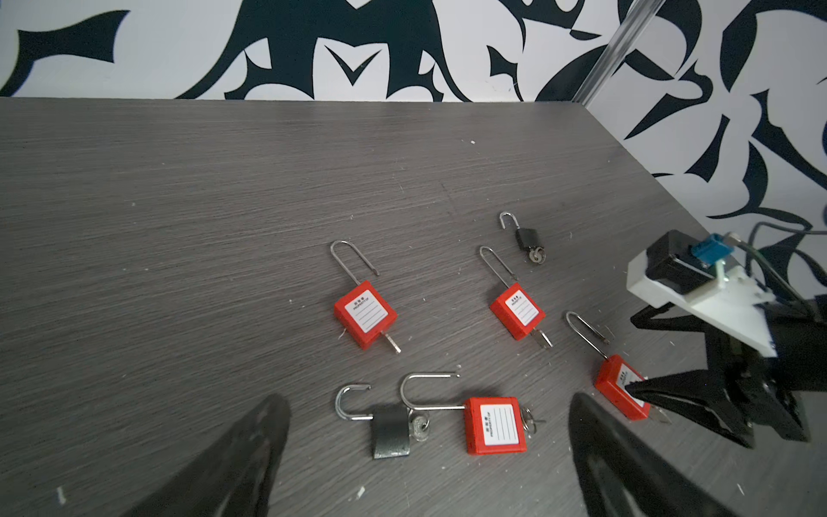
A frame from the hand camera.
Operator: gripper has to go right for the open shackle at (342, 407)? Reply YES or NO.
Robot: NO
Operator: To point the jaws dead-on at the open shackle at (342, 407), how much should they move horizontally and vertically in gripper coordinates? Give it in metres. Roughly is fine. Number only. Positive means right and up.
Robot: (-0.07, -0.13)
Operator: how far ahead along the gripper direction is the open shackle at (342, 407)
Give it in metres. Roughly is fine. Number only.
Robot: 0.10
